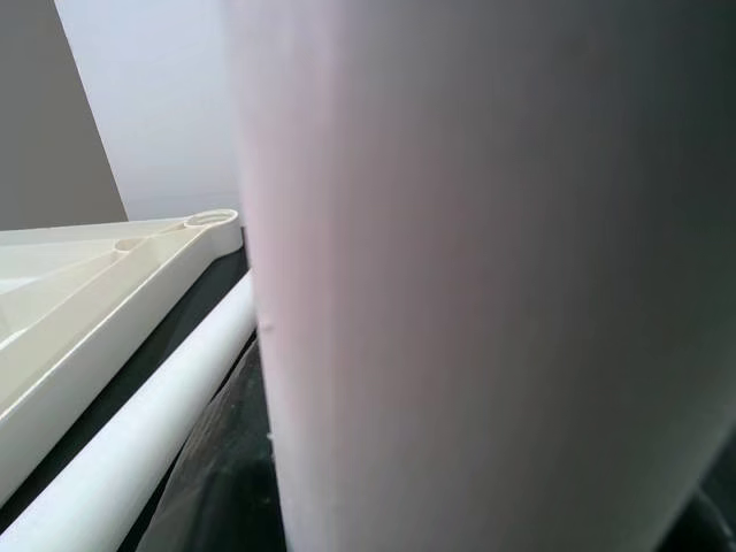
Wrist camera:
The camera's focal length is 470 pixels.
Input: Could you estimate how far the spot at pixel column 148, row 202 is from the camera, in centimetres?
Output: 54.4 cm
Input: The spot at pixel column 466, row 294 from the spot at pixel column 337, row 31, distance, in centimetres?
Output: 2.7 cm
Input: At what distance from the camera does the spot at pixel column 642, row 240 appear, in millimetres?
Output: 42 mm
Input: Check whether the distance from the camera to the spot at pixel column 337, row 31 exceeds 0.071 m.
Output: No
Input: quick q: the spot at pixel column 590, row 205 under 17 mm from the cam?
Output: No
